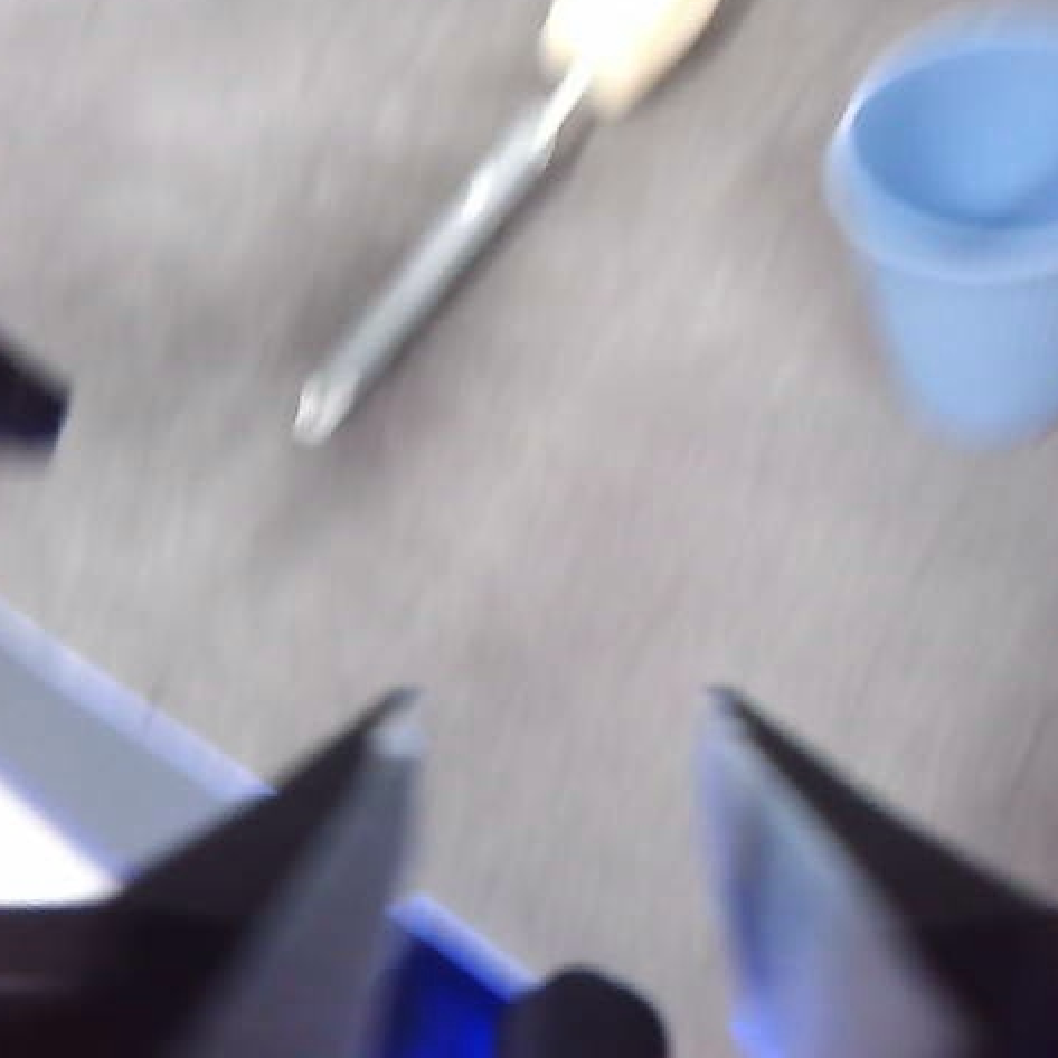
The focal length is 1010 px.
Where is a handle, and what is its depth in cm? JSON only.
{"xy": [524, 153], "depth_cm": 43.0}
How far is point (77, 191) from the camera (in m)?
0.539
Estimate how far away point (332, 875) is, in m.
0.095
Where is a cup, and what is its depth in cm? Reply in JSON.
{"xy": [1009, 162], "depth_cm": 30.0}
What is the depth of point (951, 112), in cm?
28.7
